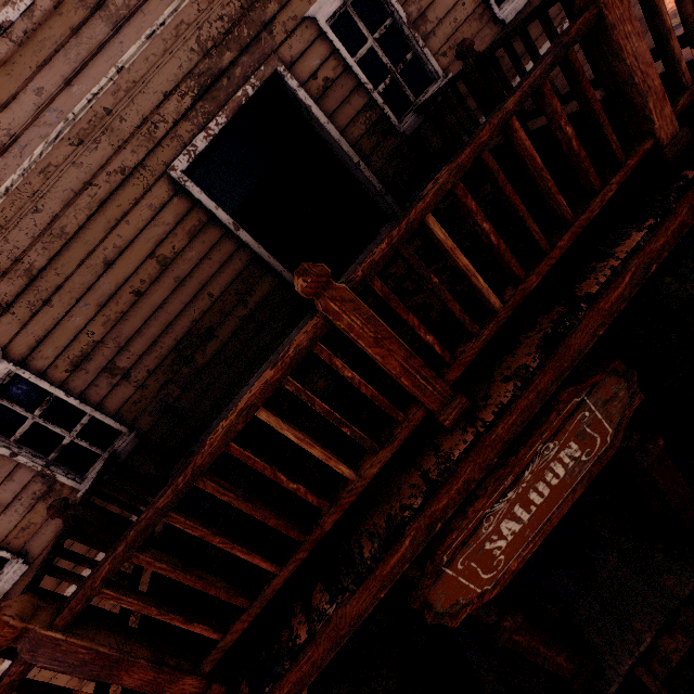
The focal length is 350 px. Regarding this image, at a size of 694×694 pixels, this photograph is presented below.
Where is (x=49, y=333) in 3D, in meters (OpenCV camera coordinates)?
(-3.29, -0.15, 3.83)

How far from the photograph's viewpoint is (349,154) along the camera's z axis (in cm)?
427

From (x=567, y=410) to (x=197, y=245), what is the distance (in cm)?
400

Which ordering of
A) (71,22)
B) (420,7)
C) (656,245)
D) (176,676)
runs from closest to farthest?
(176,676), (656,245), (71,22), (420,7)

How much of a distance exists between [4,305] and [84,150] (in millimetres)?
1821

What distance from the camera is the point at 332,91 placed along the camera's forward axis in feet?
13.7

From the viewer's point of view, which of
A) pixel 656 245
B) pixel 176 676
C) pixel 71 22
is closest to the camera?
pixel 176 676

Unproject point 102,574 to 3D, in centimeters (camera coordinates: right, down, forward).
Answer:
(-103, 96, 147)

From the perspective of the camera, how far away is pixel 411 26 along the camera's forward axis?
4.23 m

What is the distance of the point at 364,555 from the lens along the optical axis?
1724 millimetres

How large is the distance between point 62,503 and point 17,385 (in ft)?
32.4

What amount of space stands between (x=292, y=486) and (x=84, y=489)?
13.2ft

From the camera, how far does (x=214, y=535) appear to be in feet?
5.27

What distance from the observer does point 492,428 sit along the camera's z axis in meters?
1.77

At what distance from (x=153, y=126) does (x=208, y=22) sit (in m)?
1.22

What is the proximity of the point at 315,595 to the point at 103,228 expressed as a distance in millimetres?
4081

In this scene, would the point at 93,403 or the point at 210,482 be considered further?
the point at 93,403

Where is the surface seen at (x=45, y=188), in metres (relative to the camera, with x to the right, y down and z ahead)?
(-3.09, -1.63, 3.55)

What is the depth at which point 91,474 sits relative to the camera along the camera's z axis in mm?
4250

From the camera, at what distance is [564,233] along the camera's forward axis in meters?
1.84

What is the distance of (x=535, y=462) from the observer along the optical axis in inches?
76.2

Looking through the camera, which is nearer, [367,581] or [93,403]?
[367,581]
